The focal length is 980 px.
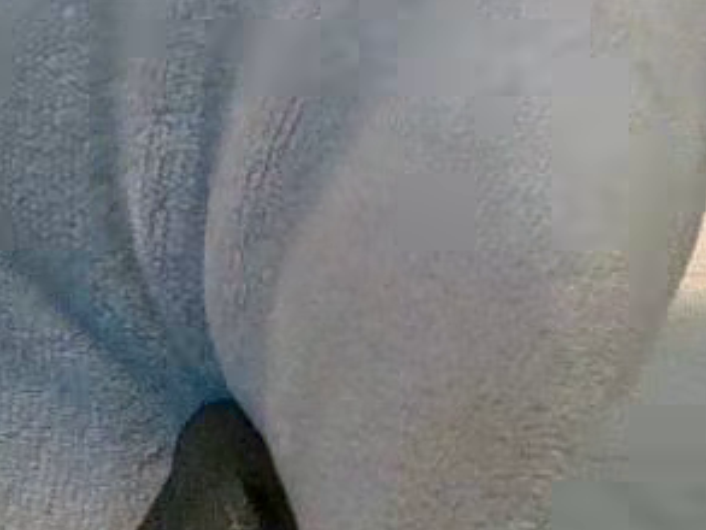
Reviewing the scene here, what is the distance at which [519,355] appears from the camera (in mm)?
66

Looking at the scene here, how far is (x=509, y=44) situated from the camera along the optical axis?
8.0cm

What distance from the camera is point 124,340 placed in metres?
0.096

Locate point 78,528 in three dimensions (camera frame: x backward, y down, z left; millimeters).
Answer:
(-86, 24, 25)

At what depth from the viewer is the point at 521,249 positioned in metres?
0.068

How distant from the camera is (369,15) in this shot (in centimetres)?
8.8

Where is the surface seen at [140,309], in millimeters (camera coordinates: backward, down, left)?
(-96, 5, 21)

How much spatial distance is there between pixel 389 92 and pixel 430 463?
0.032 meters

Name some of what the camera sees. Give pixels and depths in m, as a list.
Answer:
- fabric (437, 514): 0.064 m

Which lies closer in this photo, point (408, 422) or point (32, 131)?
point (408, 422)

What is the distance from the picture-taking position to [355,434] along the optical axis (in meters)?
0.068

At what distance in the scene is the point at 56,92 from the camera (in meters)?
0.096

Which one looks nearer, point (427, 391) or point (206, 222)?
point (427, 391)

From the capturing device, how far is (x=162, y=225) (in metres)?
0.094

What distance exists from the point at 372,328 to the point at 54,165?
0.042 metres

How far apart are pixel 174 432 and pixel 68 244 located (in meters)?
0.022
